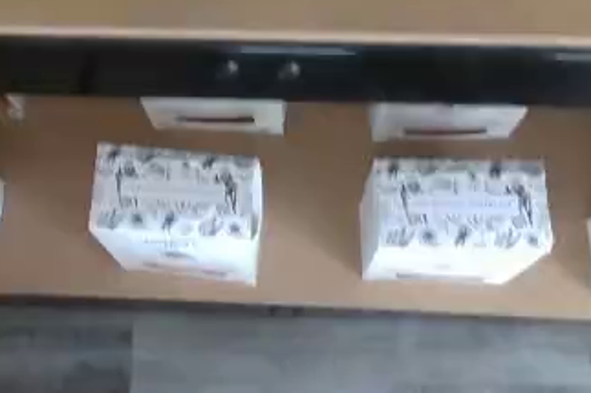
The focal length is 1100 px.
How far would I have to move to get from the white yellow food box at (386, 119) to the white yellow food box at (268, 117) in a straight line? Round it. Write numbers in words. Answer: Four inches
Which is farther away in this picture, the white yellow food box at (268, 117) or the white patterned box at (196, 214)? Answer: The white yellow food box
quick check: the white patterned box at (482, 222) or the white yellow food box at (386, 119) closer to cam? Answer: The white patterned box
